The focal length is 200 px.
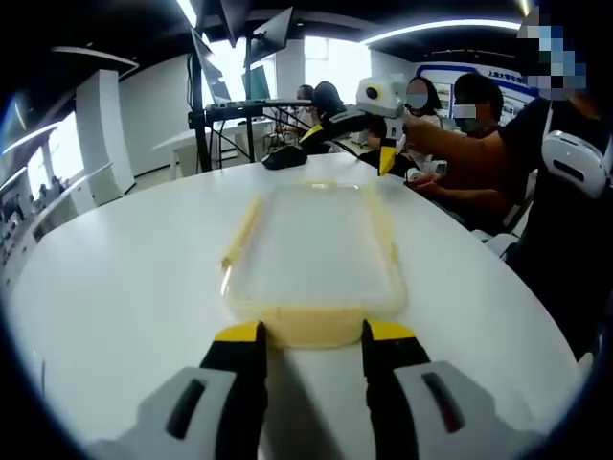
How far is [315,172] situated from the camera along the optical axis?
0.36m

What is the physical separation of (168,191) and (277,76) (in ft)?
15.49

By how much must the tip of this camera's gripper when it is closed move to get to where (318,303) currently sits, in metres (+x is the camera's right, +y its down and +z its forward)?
(0.009, 0.002, 0.014)

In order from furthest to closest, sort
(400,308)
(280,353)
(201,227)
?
(201,227), (400,308), (280,353)

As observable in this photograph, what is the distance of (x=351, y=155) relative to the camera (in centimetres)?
46.2

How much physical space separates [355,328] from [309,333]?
0.03 meters

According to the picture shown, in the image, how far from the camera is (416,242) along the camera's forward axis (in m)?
0.19

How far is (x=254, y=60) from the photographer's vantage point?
974 mm

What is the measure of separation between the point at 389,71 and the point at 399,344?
609.4 cm

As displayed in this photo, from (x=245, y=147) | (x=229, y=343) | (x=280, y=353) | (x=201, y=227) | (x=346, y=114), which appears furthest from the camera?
(x=245, y=147)

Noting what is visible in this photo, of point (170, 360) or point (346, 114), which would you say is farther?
point (346, 114)

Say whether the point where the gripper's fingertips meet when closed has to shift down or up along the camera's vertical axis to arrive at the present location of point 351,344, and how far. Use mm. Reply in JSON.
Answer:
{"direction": "down", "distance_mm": 22}

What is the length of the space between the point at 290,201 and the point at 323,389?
0.22 metres

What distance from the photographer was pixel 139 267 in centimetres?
16.2

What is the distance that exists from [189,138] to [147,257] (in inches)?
65.36

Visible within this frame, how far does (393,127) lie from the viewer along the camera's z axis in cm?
27.4

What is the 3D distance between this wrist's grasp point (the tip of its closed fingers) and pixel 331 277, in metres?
0.04

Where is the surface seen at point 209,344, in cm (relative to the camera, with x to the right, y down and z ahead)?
(-6.8, 7.7, 10.8)

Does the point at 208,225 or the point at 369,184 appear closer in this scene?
the point at 208,225

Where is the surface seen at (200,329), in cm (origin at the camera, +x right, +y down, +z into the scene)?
(-7.8, 7.1, 11.7)

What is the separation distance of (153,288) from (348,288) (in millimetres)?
176

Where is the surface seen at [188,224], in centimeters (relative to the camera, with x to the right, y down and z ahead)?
(-15.8, -0.6, 22.9)

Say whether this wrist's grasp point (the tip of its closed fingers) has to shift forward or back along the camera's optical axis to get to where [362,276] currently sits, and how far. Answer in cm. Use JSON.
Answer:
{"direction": "forward", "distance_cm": 3.4}

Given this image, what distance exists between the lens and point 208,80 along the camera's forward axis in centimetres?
35.7

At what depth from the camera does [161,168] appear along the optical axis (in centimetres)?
351.8

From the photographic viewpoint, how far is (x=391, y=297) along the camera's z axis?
138 mm

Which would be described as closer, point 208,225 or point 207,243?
point 207,243
